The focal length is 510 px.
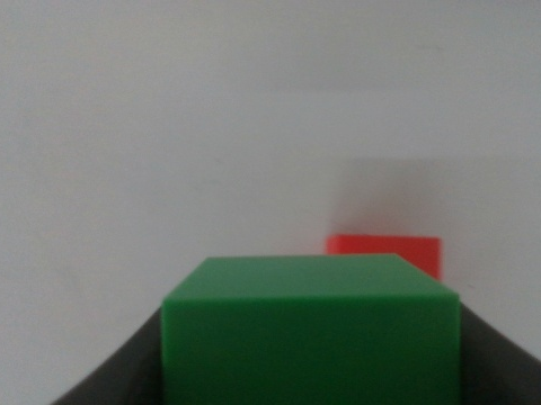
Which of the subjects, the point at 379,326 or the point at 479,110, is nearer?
the point at 379,326

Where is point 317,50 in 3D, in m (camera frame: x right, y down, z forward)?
(0.027, -0.087, 0.289)

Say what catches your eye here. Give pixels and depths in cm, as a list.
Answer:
- red cube [418,252]: 24.8 cm

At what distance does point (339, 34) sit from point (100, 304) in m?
0.198

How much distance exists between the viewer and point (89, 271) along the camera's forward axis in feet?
0.908

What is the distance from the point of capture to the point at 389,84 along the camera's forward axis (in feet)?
0.939

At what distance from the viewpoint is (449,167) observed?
0.921ft

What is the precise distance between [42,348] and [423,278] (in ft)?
0.726

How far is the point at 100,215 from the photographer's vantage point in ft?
0.918

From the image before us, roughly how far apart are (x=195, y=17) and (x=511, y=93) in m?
0.184

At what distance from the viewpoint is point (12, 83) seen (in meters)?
0.289

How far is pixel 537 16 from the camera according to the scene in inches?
11.39

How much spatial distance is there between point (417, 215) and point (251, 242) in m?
0.093

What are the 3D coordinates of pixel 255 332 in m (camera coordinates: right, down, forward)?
(-0.003, 0.023, 0.092)

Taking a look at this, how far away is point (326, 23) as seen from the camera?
0.291m

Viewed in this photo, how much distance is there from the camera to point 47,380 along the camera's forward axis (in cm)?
27.2

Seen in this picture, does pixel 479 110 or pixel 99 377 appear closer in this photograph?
pixel 99 377
